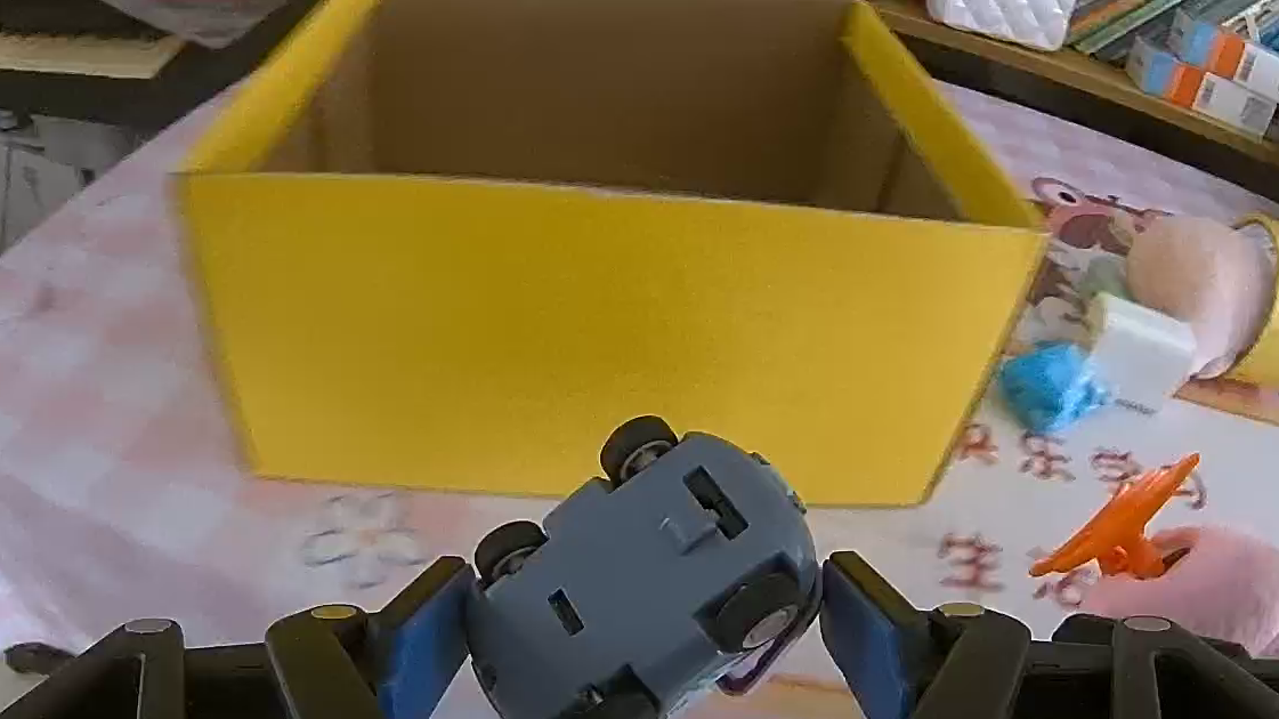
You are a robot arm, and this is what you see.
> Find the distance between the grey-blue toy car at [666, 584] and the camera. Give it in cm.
about 12.8 centimeters
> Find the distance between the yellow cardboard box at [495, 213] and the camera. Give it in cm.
about 21.5 centimeters
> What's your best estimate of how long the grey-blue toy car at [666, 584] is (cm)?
about 5.9 centimeters
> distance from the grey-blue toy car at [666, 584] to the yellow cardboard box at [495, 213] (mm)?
about 121 millimeters
